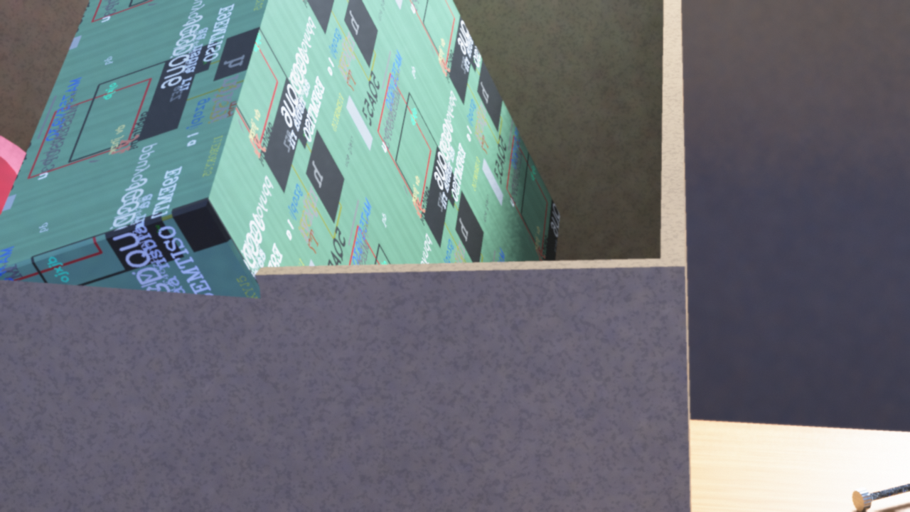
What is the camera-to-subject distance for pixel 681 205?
1.855 feet

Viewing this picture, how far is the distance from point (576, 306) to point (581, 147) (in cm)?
30.0

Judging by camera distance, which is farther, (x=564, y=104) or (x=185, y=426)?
(x=564, y=104)

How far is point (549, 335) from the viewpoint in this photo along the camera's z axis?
1.749 ft

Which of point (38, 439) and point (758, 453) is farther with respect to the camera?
point (758, 453)

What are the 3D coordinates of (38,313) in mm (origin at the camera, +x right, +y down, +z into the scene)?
(-90, 12, 541)

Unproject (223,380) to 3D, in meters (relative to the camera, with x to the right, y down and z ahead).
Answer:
(-0.050, 0.027, 0.543)

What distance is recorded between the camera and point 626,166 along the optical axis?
0.827 m

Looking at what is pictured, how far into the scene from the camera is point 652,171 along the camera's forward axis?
0.827m

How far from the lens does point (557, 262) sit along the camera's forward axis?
1.746 ft

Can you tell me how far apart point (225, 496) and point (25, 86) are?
0.318 m

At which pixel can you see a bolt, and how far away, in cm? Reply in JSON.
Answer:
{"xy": [867, 498], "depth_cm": 80.2}

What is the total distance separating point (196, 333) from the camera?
54.0cm

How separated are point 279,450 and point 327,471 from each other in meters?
0.012

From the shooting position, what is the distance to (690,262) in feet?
3.794

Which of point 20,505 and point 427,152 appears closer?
point 20,505

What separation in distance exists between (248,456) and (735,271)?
24.79 inches

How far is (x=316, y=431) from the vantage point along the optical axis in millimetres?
545
